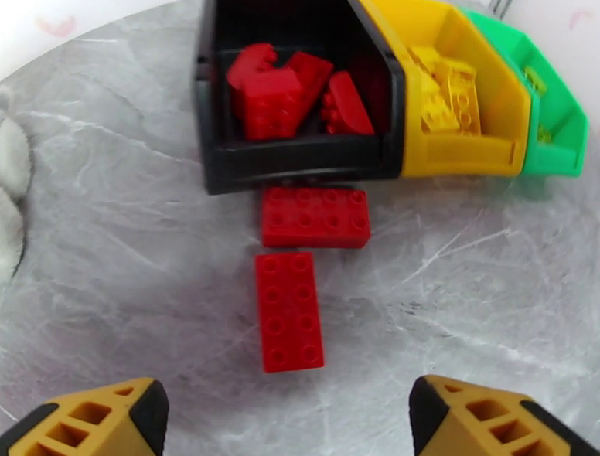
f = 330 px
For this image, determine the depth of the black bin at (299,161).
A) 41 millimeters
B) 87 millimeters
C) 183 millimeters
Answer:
C
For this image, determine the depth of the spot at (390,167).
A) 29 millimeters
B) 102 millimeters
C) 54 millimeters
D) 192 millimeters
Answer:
D
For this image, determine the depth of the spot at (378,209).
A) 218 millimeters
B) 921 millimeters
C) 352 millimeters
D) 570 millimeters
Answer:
A
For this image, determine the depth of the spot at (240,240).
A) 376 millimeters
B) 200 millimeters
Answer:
B
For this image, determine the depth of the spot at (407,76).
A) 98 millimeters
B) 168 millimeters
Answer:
B
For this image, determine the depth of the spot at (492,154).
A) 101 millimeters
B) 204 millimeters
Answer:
B
